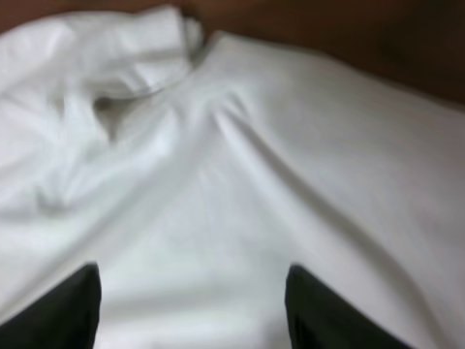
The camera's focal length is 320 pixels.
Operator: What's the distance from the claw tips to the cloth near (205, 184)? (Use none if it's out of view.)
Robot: 5.2 inches
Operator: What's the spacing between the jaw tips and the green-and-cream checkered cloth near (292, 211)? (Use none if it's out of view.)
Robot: none
